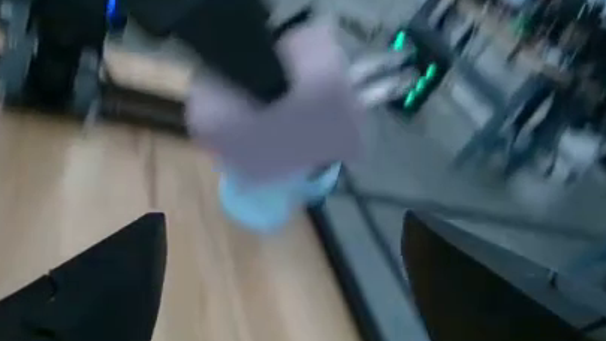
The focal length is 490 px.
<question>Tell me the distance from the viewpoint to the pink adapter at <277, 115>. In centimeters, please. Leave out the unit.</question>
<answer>12.7</answer>
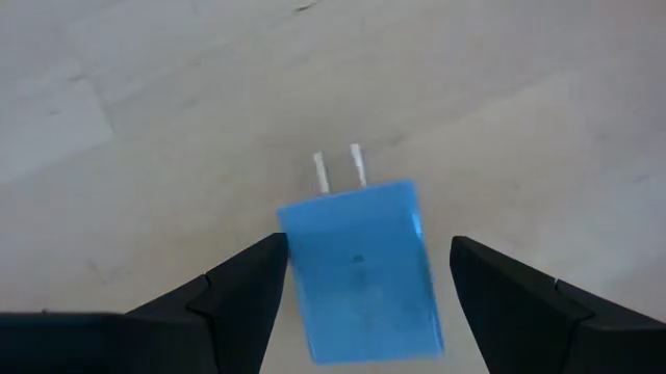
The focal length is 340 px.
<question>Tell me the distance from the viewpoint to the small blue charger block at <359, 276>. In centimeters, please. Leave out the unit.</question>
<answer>10.6</answer>
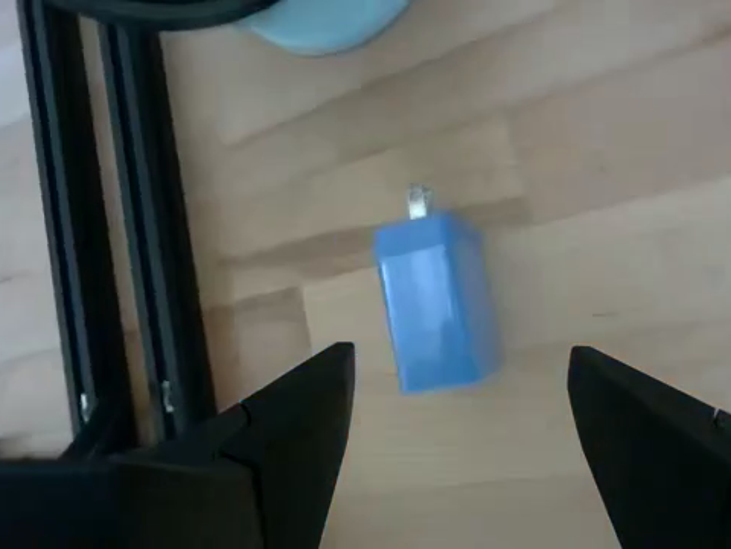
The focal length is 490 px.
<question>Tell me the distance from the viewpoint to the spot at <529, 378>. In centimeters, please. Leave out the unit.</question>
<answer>18.3</answer>
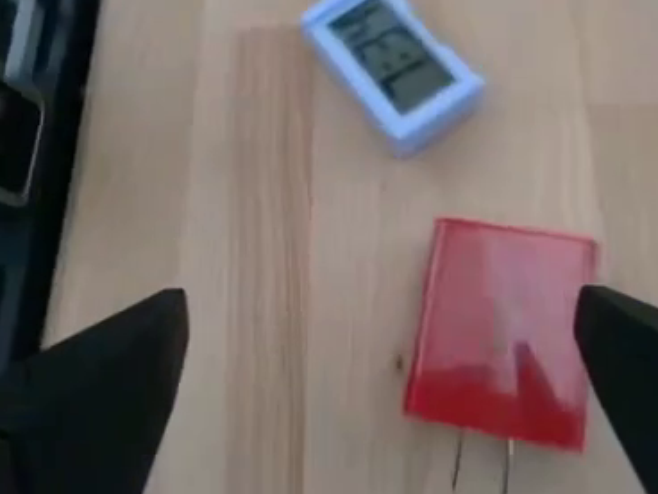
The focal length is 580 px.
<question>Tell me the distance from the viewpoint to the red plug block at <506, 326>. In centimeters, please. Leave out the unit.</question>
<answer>15.3</answer>
